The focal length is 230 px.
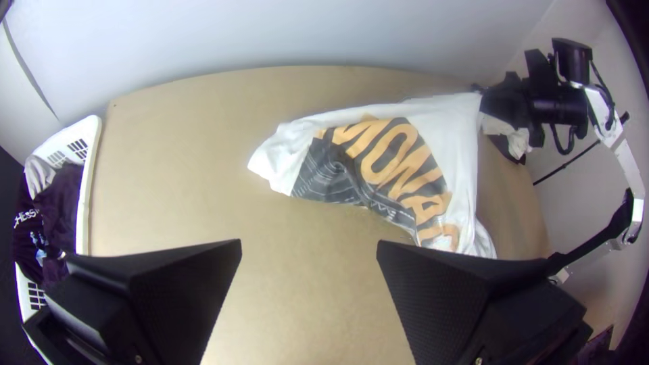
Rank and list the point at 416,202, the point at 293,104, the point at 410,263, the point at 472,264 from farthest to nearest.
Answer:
the point at 293,104
the point at 416,202
the point at 410,263
the point at 472,264

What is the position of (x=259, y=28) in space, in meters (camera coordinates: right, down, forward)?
(-0.121, -0.396, 0.477)

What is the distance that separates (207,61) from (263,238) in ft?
1.63

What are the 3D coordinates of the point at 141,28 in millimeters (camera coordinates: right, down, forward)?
(-400, -381, 351)

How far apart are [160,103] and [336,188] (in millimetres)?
401

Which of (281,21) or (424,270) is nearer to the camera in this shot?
(424,270)

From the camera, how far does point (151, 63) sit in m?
0.46

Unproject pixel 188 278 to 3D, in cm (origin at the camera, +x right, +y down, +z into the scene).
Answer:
(-3.8, 2.9, 6.3)

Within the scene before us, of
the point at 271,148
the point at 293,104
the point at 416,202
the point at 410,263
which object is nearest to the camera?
the point at 410,263

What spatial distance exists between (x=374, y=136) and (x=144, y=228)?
1.261ft

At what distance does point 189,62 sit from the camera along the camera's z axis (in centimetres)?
50.2

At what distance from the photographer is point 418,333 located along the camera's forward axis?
0.222ft

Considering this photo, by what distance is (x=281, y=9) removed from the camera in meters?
0.44

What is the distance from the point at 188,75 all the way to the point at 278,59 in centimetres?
26.0

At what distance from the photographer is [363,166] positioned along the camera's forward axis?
32.1 centimetres

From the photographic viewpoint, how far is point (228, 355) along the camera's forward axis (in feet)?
0.85

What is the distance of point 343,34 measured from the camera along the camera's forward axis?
542 millimetres

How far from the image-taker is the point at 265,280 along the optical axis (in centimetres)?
31.3

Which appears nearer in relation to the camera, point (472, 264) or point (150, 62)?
point (472, 264)

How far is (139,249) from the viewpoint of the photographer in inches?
11.49

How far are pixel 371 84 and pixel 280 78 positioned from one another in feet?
0.72

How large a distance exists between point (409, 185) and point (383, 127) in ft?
0.29

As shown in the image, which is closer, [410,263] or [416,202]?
[410,263]
